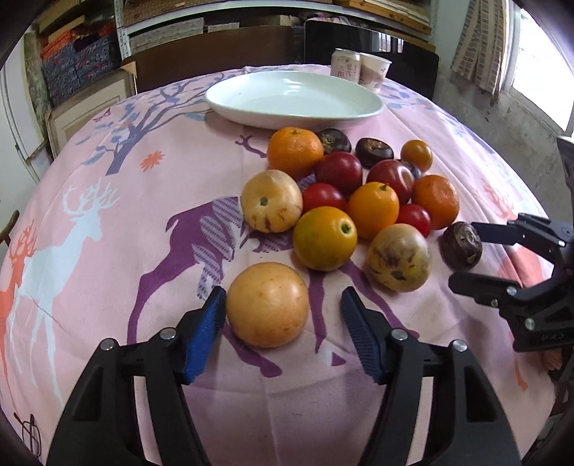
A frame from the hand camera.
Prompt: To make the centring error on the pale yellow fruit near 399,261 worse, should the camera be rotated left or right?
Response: left

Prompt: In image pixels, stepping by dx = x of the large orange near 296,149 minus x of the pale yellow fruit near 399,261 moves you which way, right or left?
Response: left

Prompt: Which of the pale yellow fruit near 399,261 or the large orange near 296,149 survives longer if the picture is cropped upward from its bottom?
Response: the large orange

